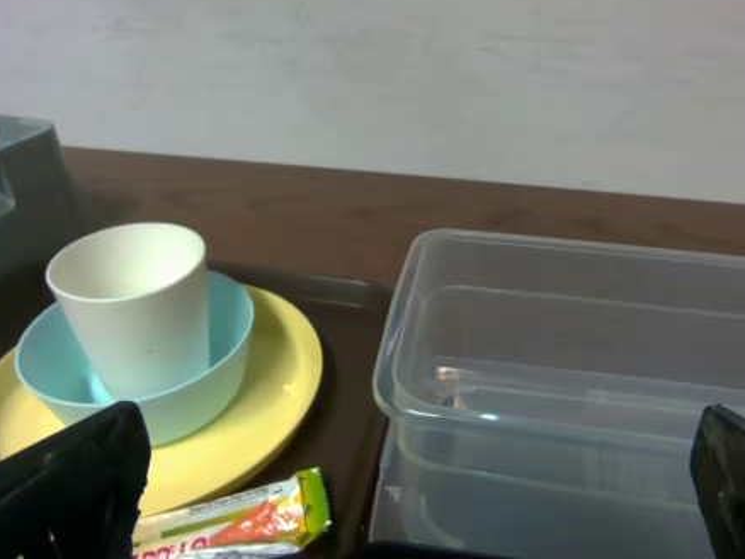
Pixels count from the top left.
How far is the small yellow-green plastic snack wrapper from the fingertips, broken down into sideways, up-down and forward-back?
left 2.6 inches, down 5.4 inches, forward 3.8 inches
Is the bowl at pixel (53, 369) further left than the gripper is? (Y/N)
Y
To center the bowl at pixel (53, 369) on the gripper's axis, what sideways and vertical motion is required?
left 7.5 inches, down 4.1 inches
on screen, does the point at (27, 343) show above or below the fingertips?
above
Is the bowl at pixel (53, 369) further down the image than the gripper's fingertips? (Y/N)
N
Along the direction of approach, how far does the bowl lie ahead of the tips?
approximately 6.4 inches
